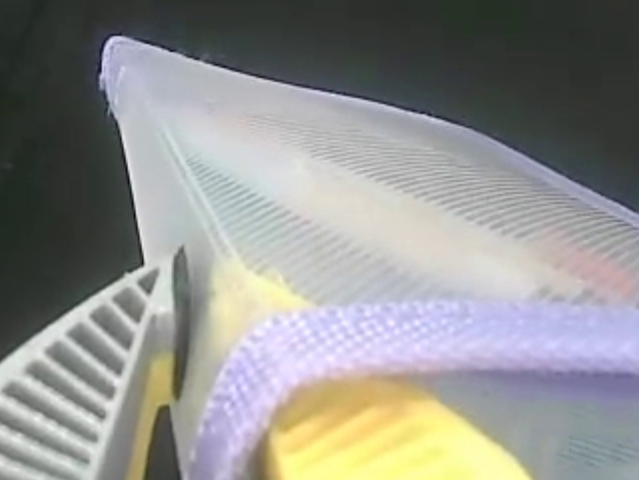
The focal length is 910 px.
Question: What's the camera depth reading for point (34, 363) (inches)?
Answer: 4.3

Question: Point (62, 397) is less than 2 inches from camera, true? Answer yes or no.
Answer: No

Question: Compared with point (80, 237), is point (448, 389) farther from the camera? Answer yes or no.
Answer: No

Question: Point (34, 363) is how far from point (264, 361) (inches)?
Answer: 1.1

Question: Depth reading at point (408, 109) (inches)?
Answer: 13.8

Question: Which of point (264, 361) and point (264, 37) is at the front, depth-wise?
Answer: point (264, 361)

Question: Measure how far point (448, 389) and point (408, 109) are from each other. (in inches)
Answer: 9.8

